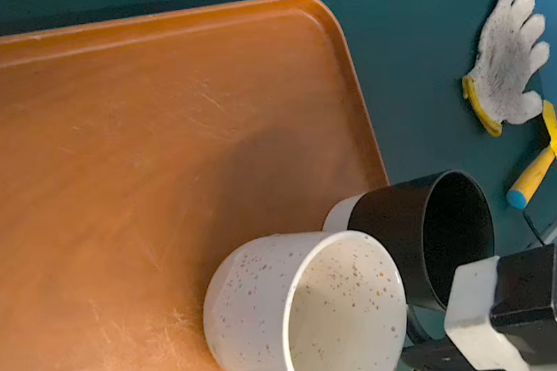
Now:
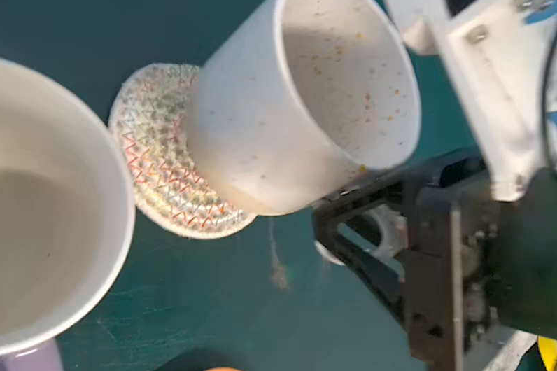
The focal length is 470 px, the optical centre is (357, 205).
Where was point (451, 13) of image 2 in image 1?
moved
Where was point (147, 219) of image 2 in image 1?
out of view
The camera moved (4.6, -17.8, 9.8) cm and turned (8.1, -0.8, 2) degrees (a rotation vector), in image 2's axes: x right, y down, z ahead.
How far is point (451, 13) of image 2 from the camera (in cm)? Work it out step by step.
Match in image 1: it moved, so can't triangulate
Depth ≈ 15.6 cm
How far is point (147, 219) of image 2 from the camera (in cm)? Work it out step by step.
Match in image 1: out of view, so can't triangulate
Depth ≈ 26.6 cm
